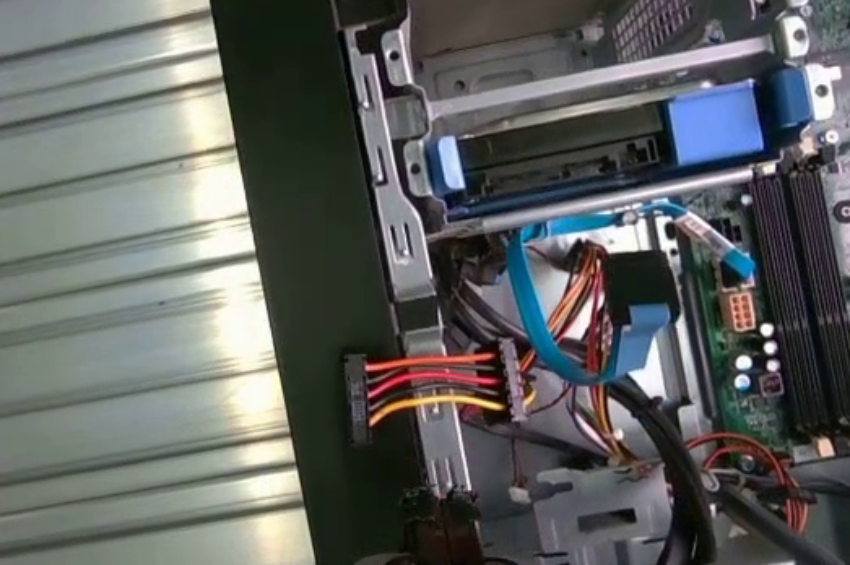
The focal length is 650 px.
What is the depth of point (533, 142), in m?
0.201
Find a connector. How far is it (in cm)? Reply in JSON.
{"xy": [737, 302], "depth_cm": 32.0}
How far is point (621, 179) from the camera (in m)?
0.206
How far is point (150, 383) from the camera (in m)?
0.365
